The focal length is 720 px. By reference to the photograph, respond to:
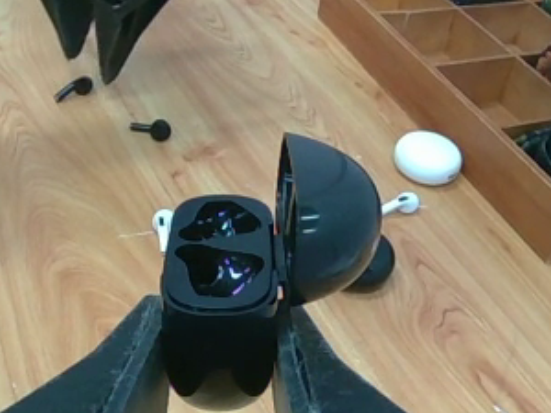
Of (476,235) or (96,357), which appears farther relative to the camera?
(476,235)

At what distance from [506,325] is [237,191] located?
19.3 cm

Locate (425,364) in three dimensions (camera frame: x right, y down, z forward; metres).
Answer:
(0.084, 0.089, 0.403)

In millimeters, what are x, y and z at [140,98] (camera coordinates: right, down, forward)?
(-106, -85, 560)

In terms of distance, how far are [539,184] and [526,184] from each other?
0.012 m

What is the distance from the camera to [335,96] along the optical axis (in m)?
0.602

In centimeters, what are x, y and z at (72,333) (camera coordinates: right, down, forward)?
(-11.1, 6.9, 38.4)

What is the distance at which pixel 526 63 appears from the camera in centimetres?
58.6

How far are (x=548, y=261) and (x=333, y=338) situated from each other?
0.557 feet

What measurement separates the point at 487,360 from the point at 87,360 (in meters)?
0.346

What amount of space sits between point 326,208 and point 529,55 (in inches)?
21.06

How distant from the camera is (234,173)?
0.507 metres

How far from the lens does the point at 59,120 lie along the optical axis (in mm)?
525

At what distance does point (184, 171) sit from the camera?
19.66 inches

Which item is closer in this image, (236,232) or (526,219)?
(236,232)

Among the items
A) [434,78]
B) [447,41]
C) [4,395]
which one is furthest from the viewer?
[447,41]

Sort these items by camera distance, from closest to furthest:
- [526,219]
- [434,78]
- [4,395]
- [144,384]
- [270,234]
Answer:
[144,384], [270,234], [4,395], [526,219], [434,78]

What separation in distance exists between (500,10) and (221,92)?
0.277 meters

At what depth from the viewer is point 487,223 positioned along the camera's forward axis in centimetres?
50.3

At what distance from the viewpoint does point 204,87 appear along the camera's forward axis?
0.584 metres

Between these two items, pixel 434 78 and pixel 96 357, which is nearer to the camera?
pixel 96 357

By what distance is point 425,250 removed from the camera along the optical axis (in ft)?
1.557

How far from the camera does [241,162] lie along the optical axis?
51.7 cm
